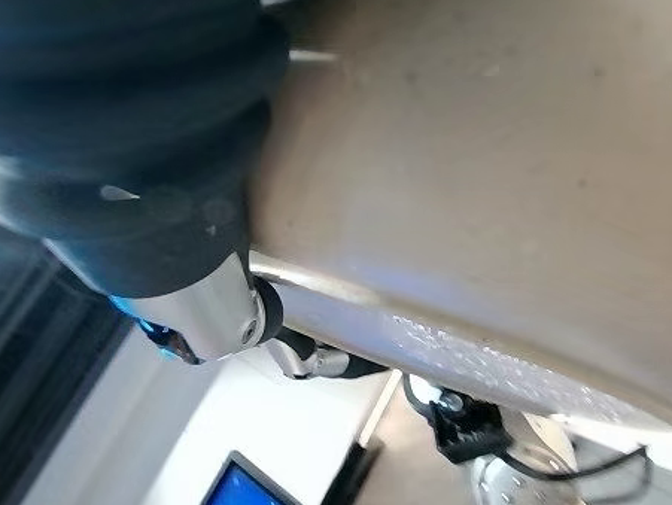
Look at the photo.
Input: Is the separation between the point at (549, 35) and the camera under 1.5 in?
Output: No
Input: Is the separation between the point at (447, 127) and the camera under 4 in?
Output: Yes
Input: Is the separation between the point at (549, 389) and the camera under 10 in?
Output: Yes
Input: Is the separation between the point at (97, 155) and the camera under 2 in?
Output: No
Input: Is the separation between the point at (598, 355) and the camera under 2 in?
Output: No
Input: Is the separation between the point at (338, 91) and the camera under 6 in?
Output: Yes
